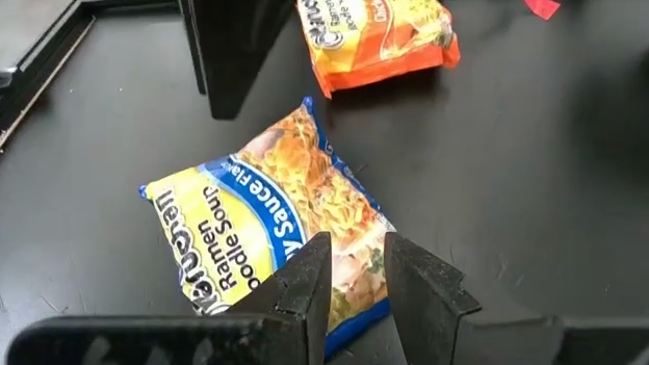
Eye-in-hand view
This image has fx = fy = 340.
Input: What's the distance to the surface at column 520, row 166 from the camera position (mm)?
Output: Maybe 203 millimeters.
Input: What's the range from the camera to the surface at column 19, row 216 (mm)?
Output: 236 millimeters.
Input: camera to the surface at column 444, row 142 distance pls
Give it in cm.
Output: 22.0 centimeters from the camera.
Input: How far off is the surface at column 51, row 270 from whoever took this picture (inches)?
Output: 8.2 inches or so.
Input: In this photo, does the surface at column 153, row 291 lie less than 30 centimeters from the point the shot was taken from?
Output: Yes.
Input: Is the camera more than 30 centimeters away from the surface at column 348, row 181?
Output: No.
